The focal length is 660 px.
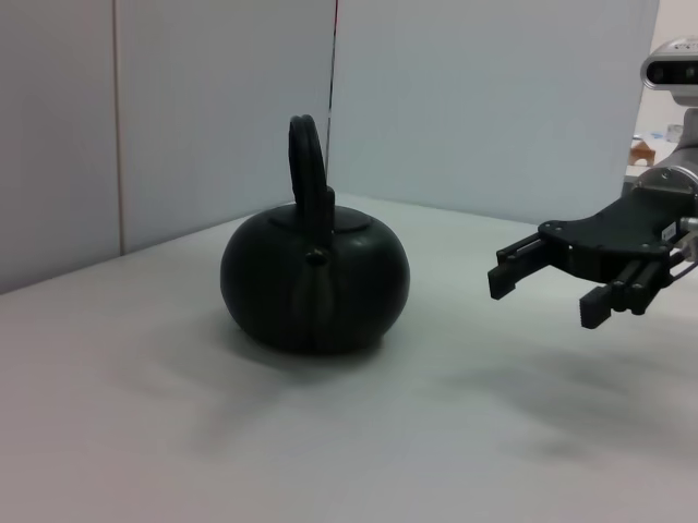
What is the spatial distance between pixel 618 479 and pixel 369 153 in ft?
2.117

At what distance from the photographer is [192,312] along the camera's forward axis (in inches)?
20.04

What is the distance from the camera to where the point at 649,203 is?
41.5cm

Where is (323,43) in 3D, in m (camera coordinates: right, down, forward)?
(-0.024, -0.288, 0.869)

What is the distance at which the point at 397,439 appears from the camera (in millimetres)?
358

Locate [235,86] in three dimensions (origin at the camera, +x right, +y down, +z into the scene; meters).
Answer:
(-0.116, -0.194, 0.726)

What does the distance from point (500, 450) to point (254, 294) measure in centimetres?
17.6

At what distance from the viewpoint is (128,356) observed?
43.3 centimetres

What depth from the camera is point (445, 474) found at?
332mm

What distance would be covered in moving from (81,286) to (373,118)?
48.6cm

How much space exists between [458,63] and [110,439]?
2.134ft

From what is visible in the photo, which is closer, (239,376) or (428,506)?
(428,506)

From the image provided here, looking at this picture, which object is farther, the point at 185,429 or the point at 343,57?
the point at 343,57

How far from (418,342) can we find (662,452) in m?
0.172

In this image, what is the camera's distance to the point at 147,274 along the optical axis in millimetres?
587

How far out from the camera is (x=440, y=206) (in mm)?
894

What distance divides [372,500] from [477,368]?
16.0 cm

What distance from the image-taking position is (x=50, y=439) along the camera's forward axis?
1.120ft

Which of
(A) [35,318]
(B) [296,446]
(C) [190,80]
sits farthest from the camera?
(C) [190,80]

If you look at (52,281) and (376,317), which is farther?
(52,281)

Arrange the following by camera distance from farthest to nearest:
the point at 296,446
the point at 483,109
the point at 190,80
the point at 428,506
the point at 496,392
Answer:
the point at 483,109
the point at 190,80
the point at 496,392
the point at 296,446
the point at 428,506

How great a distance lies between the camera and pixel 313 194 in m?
0.406

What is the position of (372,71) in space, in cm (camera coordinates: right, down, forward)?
(4.1, -25.6, 88.4)
